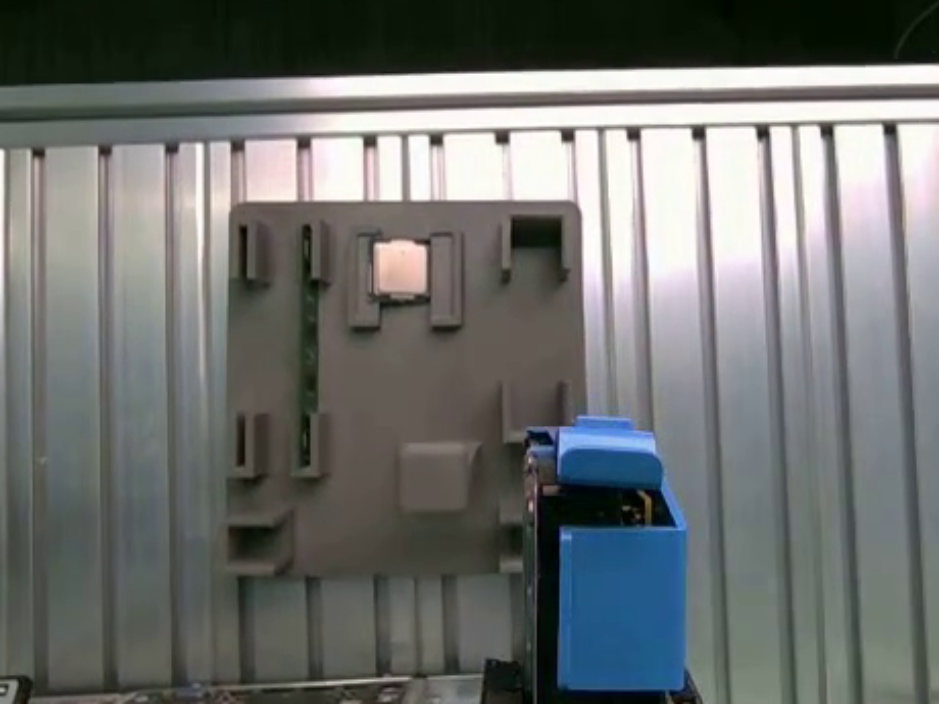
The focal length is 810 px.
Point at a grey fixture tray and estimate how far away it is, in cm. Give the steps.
Location: (405, 333)
Endpoints: (406, 205), (406, 574)
Size in the image = 574 - 205 = 369 px
Actual size ≈ 21.3 cm
Distance from the camera = focal length × actual size / size in the image = 810 × 21.3 / 369 = 46.8 cm
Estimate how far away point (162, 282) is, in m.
0.472
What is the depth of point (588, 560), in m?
0.124
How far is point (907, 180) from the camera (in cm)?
49.1
